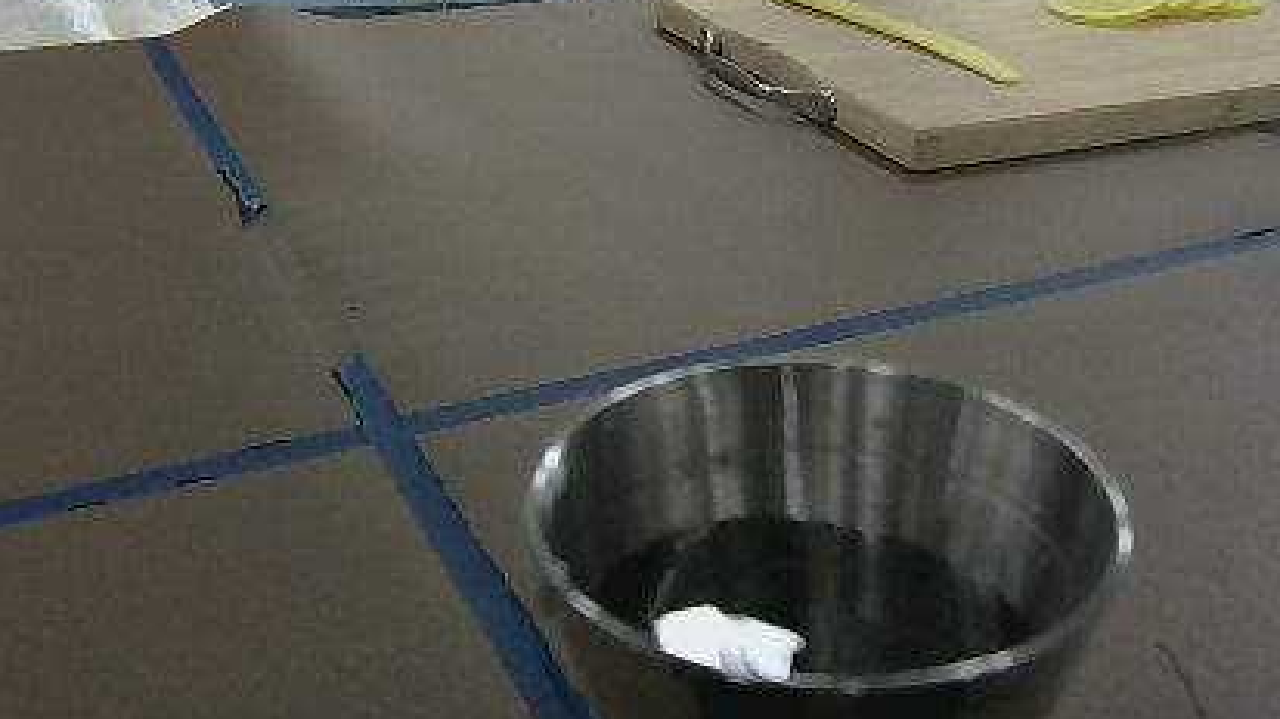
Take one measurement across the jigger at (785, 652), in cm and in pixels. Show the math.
Real span ≈ 5.9 cm
Edge pixels: (562, 652), (1073, 652)
Span in the image = 1073 - 562 = 511 px
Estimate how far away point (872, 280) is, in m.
0.453
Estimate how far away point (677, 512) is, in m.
0.201
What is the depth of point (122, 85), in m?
0.625
